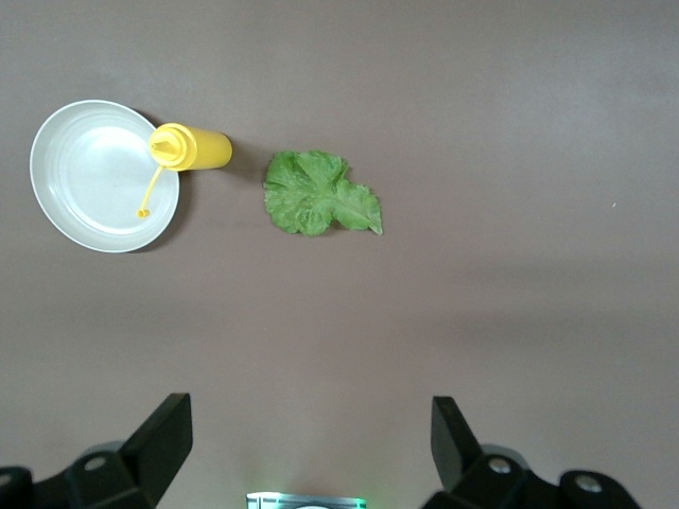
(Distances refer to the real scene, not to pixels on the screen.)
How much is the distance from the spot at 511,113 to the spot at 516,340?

distance from the spot at 511,113 to the spot at 516,340 is roughly 31.6 cm

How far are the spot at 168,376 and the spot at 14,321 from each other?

Measured in 3D, the distance from the spot at 168,376 to the spot at 14,321 is 24.5 cm.

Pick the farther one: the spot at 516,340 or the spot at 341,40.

Measured from the camera, the farther of the spot at 516,340 and the spot at 341,40 is the spot at 516,340.

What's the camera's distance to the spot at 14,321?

Along the camera's viewing axis, the spot at 14,321 is 61.6 cm out.

